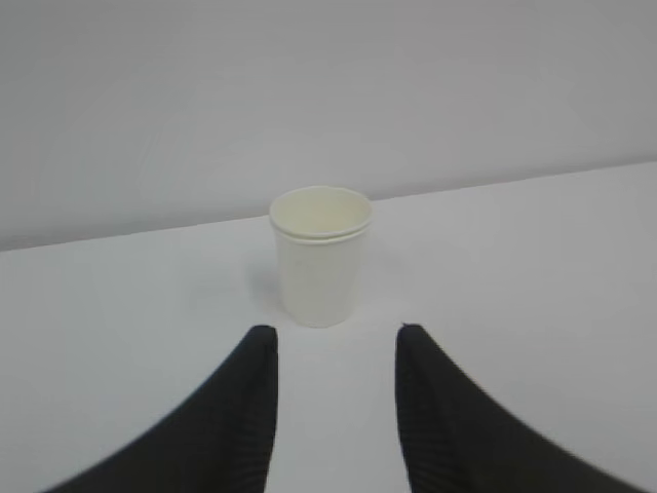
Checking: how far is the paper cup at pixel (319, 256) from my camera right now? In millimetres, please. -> 333 millimetres
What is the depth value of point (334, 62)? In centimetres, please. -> 48.2 centimetres
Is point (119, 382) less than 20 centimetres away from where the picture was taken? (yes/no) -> no
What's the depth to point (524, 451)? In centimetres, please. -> 6.9 centimetres
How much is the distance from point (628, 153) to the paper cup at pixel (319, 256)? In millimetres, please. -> 548 millimetres
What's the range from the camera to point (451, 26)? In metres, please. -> 0.502 metres
